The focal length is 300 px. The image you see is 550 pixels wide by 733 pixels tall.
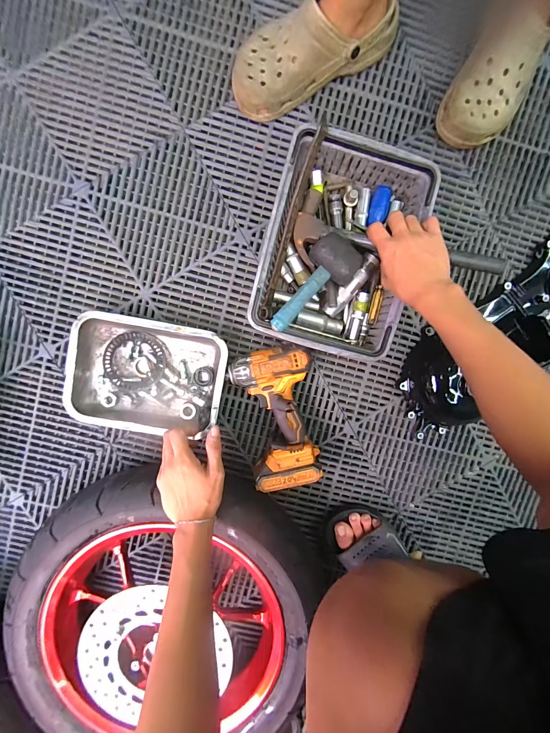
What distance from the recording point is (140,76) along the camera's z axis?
0.49 m

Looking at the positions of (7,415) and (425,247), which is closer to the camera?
(425,247)

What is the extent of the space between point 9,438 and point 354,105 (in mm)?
849

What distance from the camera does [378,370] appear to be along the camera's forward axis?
1.834 ft

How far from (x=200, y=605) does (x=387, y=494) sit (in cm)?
38.9

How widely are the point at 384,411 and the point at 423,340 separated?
0.484ft

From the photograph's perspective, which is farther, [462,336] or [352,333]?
[352,333]

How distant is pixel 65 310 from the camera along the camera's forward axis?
1.726 feet

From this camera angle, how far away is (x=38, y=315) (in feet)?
1.71

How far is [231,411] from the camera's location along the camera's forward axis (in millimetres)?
553

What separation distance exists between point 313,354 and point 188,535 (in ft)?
1.12

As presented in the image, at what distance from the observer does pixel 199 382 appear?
53.4 centimetres

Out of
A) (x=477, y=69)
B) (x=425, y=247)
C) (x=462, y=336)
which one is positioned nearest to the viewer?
(x=462, y=336)

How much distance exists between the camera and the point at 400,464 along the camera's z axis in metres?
0.58

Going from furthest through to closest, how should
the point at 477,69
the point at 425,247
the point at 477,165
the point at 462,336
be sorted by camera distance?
the point at 477,165 → the point at 477,69 → the point at 425,247 → the point at 462,336

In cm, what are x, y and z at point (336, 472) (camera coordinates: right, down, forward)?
(11.7, 20.2, 57.0)

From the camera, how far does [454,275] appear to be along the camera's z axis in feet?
1.80

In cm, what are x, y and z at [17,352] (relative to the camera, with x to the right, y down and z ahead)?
(-45.6, -2.5, 52.7)

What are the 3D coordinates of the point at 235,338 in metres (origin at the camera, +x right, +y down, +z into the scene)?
(-0.072, -0.050, 0.539)

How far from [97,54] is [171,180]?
220 millimetres

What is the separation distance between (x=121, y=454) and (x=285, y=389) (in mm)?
332

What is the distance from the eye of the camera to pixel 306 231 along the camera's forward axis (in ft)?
1.55
